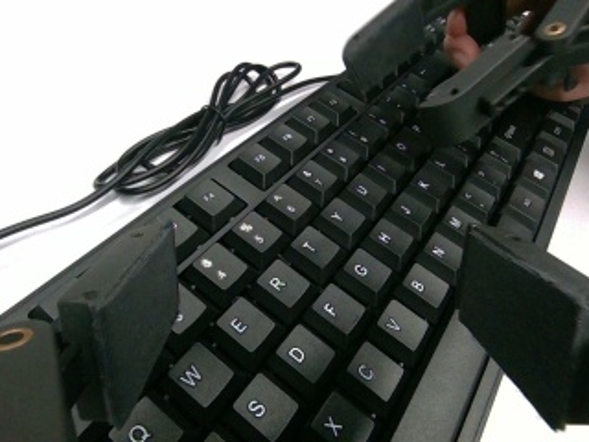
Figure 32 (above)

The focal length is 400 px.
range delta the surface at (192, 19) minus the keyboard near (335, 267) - 4.9 in
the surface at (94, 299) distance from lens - 2.6 in
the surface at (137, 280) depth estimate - 3.0 in
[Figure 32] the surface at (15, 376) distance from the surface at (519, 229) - 7.0 in
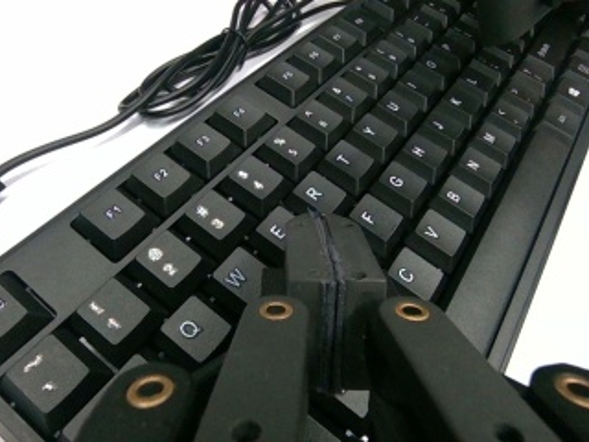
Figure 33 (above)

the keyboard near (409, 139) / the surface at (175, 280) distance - 3.9 in
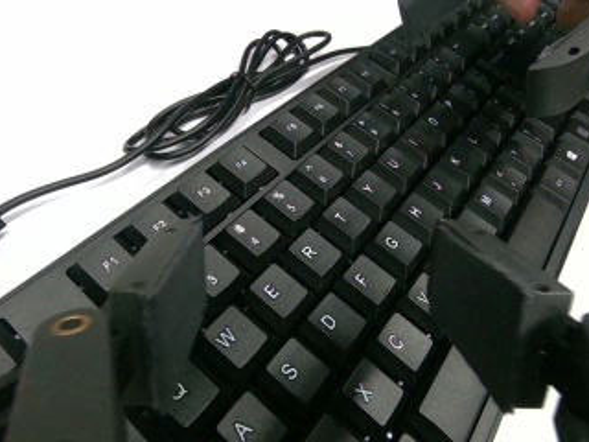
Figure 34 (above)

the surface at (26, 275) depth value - 5.0 in
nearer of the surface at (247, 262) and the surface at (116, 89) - the surface at (247, 262)
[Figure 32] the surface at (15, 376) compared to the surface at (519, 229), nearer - the surface at (15, 376)
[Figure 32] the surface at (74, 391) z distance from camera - 2.4 in
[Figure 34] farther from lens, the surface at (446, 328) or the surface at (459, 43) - the surface at (459, 43)
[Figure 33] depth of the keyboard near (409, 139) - 5.9 in
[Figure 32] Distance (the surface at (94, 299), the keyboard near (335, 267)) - 3.5 in
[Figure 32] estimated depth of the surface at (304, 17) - 11.6 in
